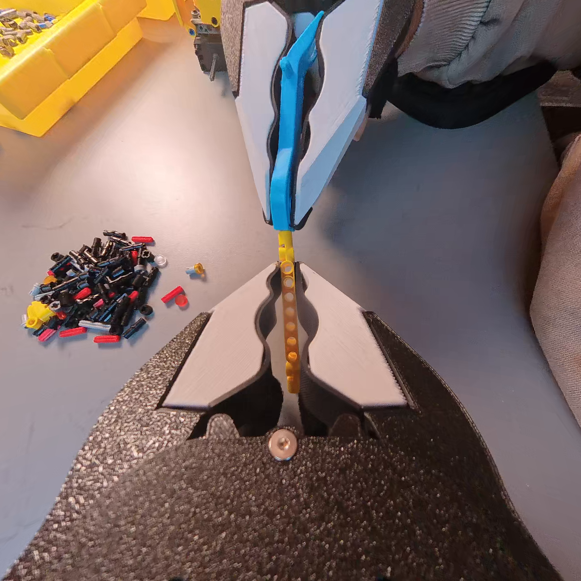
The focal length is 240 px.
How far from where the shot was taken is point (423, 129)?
228 millimetres

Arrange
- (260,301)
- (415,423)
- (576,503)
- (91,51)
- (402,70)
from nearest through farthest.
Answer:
(415,423) < (260,301) < (576,503) < (402,70) < (91,51)

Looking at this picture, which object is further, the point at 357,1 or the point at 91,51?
the point at 91,51

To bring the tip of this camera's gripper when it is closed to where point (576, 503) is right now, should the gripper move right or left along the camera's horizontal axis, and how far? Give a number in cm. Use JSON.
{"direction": "right", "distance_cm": 14.9}

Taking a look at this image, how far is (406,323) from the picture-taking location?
165mm

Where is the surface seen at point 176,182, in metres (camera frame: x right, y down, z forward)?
(-0.102, -0.096, 0.218)

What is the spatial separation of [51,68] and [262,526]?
0.36m

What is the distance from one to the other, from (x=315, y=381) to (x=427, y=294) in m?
0.14

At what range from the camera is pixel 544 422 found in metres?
0.14

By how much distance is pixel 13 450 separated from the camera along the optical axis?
0.15m

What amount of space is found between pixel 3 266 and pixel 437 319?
0.33 m

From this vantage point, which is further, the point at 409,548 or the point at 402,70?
the point at 402,70

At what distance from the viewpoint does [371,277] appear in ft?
0.58

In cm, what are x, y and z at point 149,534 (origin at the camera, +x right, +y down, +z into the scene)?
(-2.3, 4.0, 4.0)

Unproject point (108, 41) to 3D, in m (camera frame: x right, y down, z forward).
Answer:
(-0.188, -0.258, 0.252)

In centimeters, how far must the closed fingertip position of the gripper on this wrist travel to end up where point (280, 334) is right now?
4.7

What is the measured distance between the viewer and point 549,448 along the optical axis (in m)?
0.14

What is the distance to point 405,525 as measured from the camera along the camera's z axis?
4.2 cm

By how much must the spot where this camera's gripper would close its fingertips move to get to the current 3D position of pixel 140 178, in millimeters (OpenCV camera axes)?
(-136, -88, 69)

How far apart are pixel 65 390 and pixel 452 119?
0.37m

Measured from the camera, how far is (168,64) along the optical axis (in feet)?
0.93

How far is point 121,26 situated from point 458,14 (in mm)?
324

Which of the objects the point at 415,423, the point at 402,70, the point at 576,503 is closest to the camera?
the point at 415,423

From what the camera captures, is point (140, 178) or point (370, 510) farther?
point (140, 178)

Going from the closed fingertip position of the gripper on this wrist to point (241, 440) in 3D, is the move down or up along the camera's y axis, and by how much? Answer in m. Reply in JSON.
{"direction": "down", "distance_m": 0.047}

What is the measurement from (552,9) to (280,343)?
318 mm

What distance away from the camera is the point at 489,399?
146 millimetres
